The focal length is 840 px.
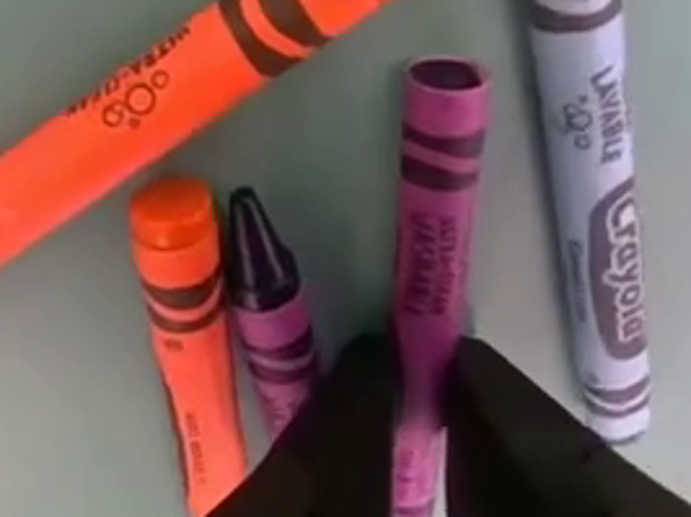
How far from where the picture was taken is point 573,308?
0.11 meters

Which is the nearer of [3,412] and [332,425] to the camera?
[332,425]

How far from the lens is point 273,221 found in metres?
0.10

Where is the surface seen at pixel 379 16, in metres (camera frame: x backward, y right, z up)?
(-0.083, 0.003, 0.024)

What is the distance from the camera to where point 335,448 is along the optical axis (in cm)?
7.5

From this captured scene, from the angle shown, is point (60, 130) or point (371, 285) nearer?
point (60, 130)

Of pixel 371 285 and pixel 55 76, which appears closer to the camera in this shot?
pixel 55 76

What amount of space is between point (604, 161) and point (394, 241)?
0.03 m

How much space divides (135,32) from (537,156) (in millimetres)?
47

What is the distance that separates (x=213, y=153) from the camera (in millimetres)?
90

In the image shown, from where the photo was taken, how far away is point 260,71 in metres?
0.08

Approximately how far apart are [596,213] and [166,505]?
0.07m

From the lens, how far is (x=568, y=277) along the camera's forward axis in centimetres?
10.5

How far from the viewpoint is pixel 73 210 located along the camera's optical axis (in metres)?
0.09

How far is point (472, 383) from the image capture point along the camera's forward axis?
0.09m

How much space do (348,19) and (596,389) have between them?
0.212 ft

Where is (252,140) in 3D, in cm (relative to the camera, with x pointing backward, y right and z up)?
(-9.0, -1.0, 1.3)

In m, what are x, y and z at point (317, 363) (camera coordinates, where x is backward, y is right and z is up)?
(-0.106, -0.004, -0.013)

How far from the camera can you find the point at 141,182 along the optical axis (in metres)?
0.09

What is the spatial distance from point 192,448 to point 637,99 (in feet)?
0.23
